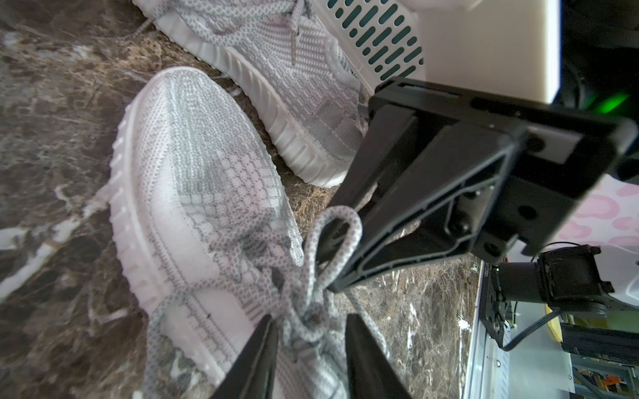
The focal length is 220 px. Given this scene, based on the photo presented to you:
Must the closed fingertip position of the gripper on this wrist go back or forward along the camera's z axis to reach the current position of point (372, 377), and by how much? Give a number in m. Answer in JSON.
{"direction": "back", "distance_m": 0.033}

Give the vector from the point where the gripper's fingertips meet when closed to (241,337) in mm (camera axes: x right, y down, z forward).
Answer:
(-31, 6, 2)

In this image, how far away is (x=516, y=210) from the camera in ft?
0.316

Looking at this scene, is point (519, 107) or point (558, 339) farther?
point (558, 339)

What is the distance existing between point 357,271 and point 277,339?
4.2cm

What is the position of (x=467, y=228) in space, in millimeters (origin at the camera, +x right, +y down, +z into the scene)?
(73, 13, 104)

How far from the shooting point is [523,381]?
0.410 meters

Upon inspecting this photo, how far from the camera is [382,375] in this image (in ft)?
0.206

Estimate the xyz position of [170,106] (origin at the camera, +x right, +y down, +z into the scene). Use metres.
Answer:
(-0.077, -0.047, 0.121)

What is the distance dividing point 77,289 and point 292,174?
0.468 feet

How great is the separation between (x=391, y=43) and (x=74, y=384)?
33.9 cm

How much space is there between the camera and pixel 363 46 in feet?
0.840

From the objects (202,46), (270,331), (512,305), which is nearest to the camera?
(270,331)

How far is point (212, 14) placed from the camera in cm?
12.5

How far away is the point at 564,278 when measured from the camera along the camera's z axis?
33.5cm

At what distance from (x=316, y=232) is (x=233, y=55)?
0.128 meters

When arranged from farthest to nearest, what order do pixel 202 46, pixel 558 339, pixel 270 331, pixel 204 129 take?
pixel 558 339
pixel 202 46
pixel 204 129
pixel 270 331

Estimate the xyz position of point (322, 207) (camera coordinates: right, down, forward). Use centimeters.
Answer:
(1.0, 0.8, 20.8)

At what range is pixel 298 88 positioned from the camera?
143mm

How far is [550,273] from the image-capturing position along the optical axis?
350 mm

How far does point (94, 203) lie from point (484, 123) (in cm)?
18.4

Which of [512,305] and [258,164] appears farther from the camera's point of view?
[512,305]

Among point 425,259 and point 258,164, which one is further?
point 258,164

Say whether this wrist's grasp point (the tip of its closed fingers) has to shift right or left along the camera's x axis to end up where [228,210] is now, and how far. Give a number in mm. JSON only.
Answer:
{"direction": "left", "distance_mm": 47}

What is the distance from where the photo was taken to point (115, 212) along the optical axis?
0.340 ft

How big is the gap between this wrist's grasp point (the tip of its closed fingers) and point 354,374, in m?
0.024

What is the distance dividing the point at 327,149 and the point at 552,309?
451 millimetres
